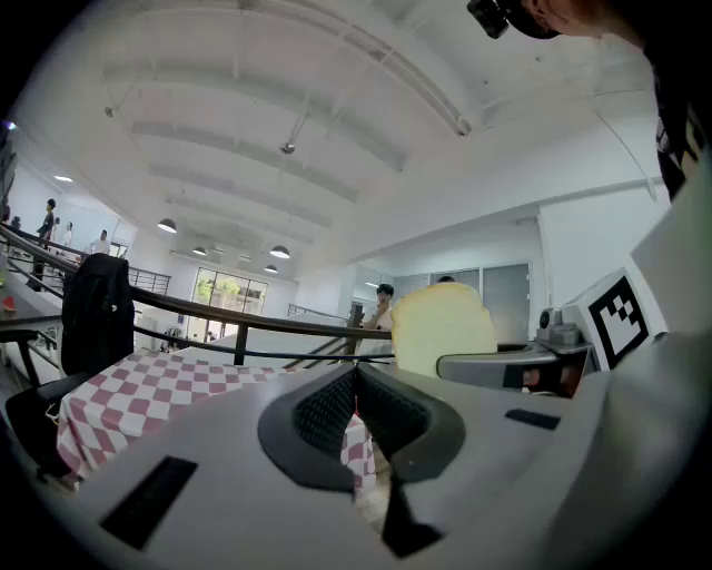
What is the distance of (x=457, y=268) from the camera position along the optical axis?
3.32 meters

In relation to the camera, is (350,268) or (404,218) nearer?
(404,218)

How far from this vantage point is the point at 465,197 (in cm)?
144.8

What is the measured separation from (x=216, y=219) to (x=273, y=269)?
2650 mm

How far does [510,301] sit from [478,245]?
115.3cm

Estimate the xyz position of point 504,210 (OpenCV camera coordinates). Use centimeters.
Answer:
(128.5, -62.8, 110.5)

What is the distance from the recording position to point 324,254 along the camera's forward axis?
4.52 meters

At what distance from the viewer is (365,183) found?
3.12 meters

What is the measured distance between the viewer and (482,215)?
4.222 ft

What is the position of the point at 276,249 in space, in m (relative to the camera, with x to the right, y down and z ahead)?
(-1.942, -0.822, 3.852)

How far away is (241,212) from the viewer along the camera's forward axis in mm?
4253

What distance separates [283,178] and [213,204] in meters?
2.76

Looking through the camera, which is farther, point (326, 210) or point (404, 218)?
point (326, 210)

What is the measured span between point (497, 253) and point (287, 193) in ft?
15.46

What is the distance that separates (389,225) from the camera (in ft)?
7.97

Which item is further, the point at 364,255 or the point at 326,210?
the point at 326,210

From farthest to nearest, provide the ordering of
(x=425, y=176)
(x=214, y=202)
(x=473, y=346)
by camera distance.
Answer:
1. (x=214, y=202)
2. (x=425, y=176)
3. (x=473, y=346)

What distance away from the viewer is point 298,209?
4160mm

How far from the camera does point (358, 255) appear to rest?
302.3 cm

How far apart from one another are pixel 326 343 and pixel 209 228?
603.4 centimetres

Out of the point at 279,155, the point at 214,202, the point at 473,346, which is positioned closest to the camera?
the point at 473,346

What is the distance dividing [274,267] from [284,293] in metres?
1.05

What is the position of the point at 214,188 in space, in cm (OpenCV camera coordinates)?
(-353.1, -236.7, 311.9)
